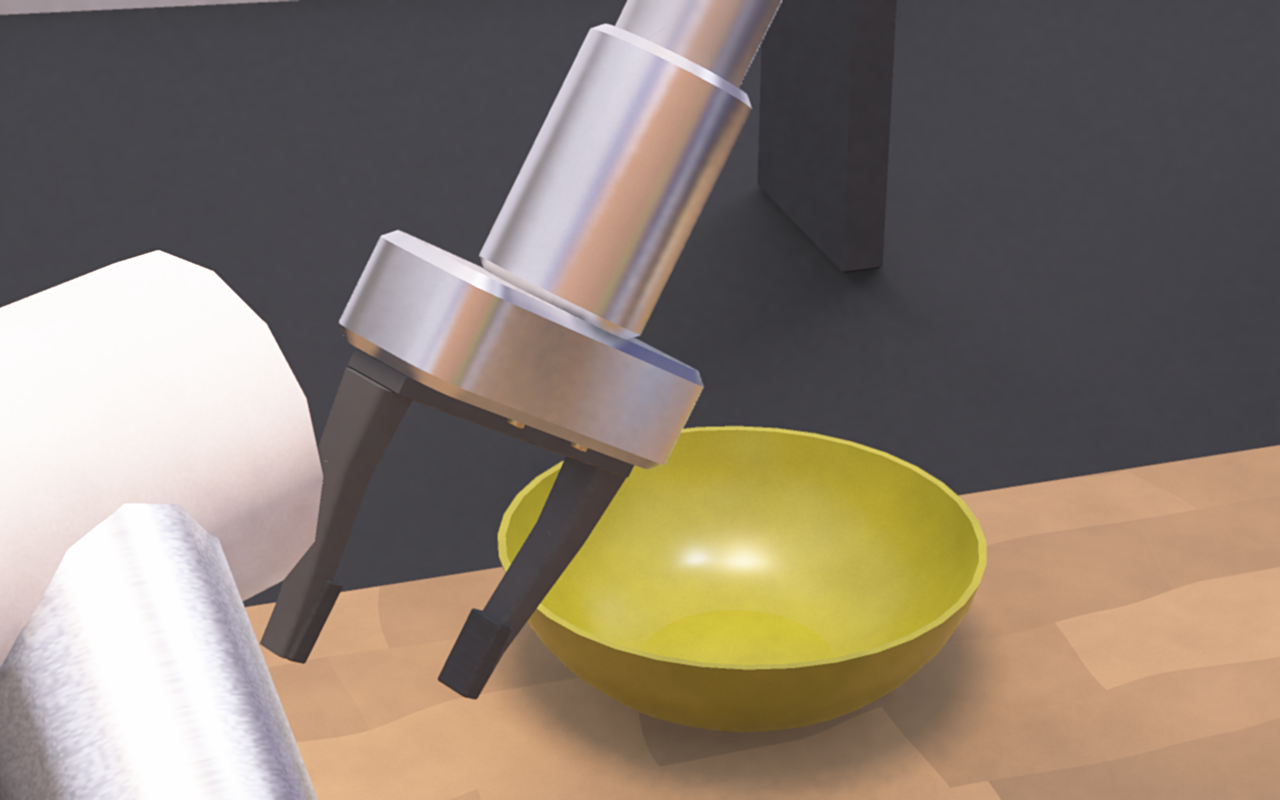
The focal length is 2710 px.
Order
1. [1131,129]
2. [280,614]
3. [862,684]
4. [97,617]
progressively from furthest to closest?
[1131,129]
[862,684]
[280,614]
[97,617]

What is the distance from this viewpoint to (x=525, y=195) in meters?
0.77

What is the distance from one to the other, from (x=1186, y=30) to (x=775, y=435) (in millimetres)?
3200

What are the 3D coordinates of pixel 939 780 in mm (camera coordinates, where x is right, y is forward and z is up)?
(112, 1015, -142)

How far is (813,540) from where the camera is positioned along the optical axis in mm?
1131

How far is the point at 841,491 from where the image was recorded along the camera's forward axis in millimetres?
1130

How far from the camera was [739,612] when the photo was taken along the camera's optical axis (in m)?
1.11

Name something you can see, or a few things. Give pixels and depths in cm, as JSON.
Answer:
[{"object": "bowl", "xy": [758, 579], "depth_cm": 112.8}]

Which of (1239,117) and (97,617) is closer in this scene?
(97,617)

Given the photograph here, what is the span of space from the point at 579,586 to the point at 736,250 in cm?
233.2

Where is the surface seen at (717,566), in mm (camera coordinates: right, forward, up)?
(32, 1131, -69)

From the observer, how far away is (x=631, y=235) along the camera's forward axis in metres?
0.76

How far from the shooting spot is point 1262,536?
1.18m

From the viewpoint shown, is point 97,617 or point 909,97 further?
point 909,97

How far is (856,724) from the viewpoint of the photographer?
104.8 centimetres

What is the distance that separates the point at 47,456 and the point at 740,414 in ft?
8.35

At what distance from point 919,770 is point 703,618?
0.13 m

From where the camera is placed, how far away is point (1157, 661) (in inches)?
42.95
